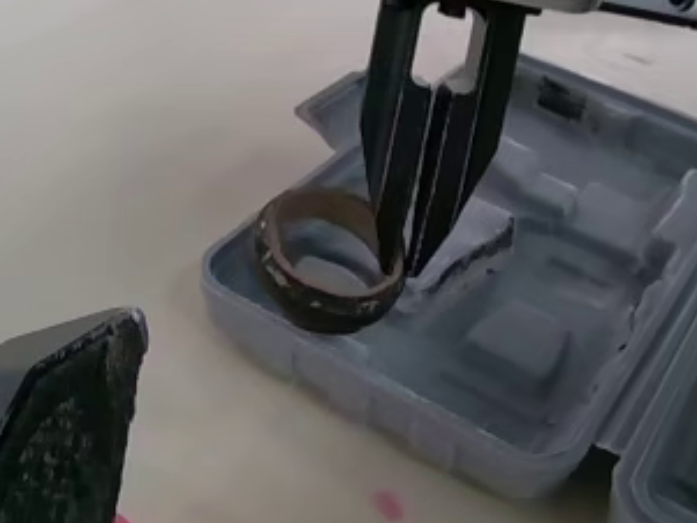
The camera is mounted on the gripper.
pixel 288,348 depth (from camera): 9.6 in.
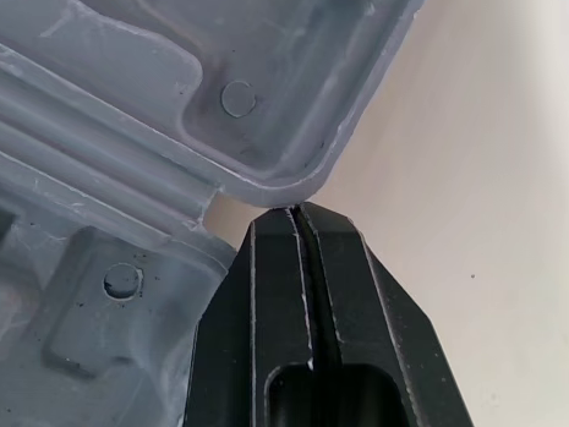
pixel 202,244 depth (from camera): 3.4 in.
